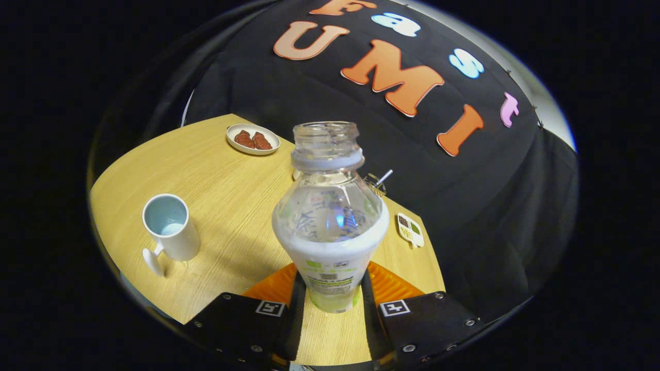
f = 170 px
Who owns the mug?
I can't tell from the photo who owns the mug.
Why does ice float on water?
Ice floats because it is less dense than liquid water.
How far is the surface at x=462, y=254 from where the picture was taken? Answer in a sentence.
The surface at x=462, y=254 is at a depth of 29.0 in.
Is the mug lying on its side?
No, it's upright.
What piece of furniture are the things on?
Table
